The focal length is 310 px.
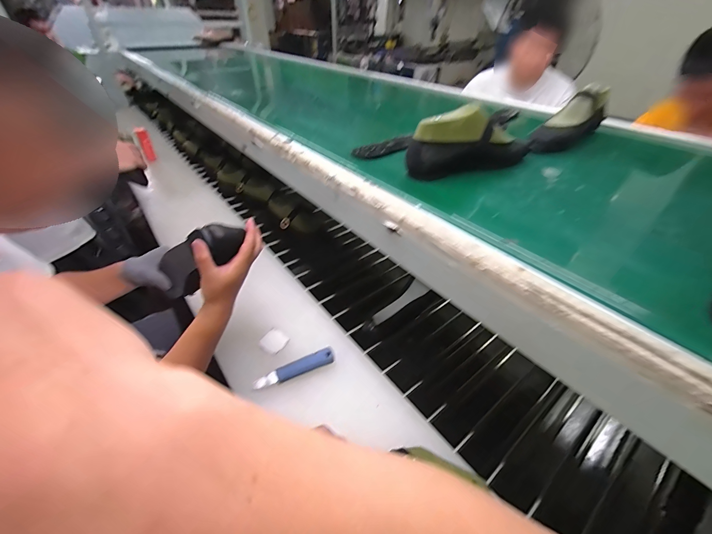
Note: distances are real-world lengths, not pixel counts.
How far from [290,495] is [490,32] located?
297.3 centimetres

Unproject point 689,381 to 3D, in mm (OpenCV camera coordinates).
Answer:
(262, 90, 242)

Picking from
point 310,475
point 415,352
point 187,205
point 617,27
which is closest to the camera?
point 310,475

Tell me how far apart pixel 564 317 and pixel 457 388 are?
387 mm

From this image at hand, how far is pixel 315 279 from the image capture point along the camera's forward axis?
35.18 inches

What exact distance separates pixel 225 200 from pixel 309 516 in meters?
1.297

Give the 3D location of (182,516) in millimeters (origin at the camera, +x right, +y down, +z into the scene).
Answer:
(-43, 61, 76)

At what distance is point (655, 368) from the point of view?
10.02 inches

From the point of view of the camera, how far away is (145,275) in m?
0.595

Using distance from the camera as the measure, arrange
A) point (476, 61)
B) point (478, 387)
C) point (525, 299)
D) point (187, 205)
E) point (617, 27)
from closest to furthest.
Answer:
1. point (525, 299)
2. point (478, 387)
3. point (187, 205)
4. point (617, 27)
5. point (476, 61)

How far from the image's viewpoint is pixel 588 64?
1.825 metres

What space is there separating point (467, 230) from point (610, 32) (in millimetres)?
2182

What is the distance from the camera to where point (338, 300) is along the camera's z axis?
32.51 inches

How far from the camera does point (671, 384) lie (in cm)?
25.0

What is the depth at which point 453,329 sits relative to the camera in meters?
0.700

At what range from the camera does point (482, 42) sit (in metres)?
2.251

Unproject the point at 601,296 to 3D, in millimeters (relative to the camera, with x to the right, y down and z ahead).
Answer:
(253, 31, 317)

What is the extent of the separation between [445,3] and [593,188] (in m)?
2.231

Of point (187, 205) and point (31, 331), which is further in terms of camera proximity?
point (187, 205)

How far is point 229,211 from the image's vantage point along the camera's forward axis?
1.224 m

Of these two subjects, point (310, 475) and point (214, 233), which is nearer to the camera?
point (310, 475)

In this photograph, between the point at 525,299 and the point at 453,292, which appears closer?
the point at 525,299

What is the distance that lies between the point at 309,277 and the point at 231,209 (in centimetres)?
55.8
